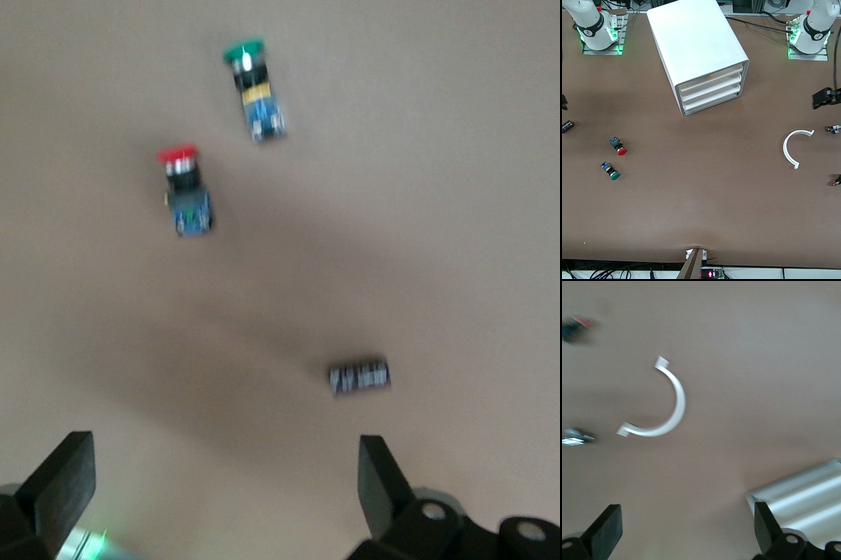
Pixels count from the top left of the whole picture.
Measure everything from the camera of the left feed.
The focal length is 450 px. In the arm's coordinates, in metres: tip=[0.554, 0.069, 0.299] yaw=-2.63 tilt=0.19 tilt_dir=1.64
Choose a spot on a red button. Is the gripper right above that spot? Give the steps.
Red button: at (187, 187)
Spot straight below the gripper: (271, 254)
Gap right in the image ≈ -0.077 m
Gap up in the image ≈ 0.070 m
Image right, in the arm's axes = (cos(yaw), sin(yaw)) = (cos(-2.63), sin(-2.63)) = (-0.872, -0.490)
Image up, in the arm's axes = (-sin(yaw), cos(yaw)) = (0.490, -0.872)
Move = gap right * image right + gap up * image up = -0.077 * (-0.872, -0.490) + 0.070 * (0.490, -0.872) = (0.101, -0.023) m
New position = tip + move = (0.554, 0.069) + (0.101, -0.023) = (0.655, 0.046) m
Distance to move = sqrt(0.101^2 + (-0.023)^2) = 0.104 m
Lined up (within 0.02 m)? 0.104 >= 0.02, so no
